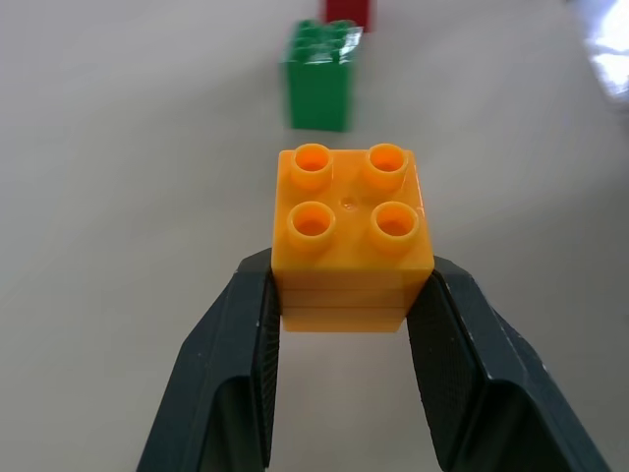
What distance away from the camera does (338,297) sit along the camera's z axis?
0.086m

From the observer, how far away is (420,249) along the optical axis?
0.080m

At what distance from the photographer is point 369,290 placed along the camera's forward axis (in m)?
0.084

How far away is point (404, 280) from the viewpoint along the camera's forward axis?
0.265 ft

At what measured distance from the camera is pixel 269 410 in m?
0.070

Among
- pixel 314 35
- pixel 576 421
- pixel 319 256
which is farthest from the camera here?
pixel 314 35

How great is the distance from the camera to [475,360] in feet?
0.201

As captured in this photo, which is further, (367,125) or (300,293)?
(367,125)

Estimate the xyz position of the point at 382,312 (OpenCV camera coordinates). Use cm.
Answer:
(1.6, 1.8, 9.1)

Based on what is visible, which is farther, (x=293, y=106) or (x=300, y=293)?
(x=293, y=106)

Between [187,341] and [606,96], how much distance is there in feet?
0.800

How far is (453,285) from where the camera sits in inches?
2.98

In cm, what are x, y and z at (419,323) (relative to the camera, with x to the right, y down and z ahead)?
(2.3, 1.9, 8.6)

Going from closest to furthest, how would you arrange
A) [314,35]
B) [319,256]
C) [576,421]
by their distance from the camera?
1. [576,421]
2. [319,256]
3. [314,35]

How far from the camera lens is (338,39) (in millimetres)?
189

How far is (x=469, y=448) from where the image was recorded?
2.57 inches

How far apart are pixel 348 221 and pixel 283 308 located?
0.026m

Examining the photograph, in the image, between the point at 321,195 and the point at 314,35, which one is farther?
the point at 314,35

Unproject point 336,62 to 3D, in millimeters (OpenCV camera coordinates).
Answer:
(10, -81, 179)

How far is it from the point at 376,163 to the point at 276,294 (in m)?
0.038

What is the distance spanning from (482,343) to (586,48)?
9.97 inches
